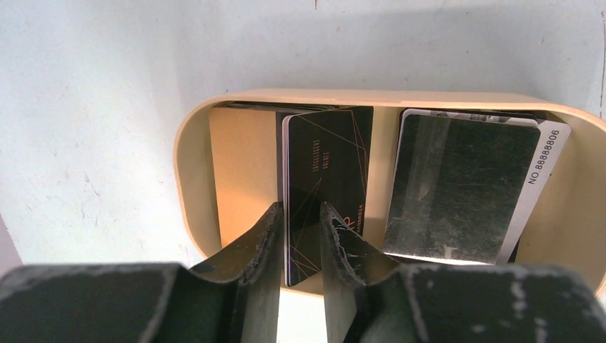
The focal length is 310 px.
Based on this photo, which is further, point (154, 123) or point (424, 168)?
point (154, 123)

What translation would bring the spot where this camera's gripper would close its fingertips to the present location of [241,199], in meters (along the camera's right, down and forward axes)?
(-0.031, -0.004, 0.009)

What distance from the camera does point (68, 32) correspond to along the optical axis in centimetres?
19.8

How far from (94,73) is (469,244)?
249mm

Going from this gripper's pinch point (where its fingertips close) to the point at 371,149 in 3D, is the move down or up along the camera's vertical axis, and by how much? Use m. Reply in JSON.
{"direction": "up", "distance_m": 0.030}

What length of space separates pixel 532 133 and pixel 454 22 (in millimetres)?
59

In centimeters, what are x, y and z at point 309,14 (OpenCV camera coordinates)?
(0.3, -7.9, 15.3)

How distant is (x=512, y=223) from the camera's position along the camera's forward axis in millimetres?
143

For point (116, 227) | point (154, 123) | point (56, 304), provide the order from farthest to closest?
1. point (116, 227)
2. point (154, 123)
3. point (56, 304)

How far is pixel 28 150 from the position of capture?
0.820ft

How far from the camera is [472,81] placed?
0.143 m

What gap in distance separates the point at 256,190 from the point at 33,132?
21.3 cm

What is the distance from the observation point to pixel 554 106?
10.0cm

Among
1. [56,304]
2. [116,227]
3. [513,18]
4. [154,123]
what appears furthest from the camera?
[116,227]

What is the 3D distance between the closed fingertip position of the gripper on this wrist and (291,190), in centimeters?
1.8

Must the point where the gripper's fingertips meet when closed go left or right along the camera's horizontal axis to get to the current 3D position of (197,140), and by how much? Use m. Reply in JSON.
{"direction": "left", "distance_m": 0.053}

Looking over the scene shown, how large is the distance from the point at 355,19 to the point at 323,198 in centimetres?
8.7

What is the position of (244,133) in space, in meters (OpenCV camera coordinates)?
(-0.028, -0.018, 0.145)

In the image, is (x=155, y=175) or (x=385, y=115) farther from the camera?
(x=155, y=175)

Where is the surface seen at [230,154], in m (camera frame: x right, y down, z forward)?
(-0.036, -0.009, 0.151)

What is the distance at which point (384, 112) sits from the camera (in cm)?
15.5

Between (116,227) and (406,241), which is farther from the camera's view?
(116,227)

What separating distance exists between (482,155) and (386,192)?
0.167 feet

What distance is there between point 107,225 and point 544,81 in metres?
0.308

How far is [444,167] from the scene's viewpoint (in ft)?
0.461

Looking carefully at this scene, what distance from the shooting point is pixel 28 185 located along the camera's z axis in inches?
10.47

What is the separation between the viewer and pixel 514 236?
14.5cm
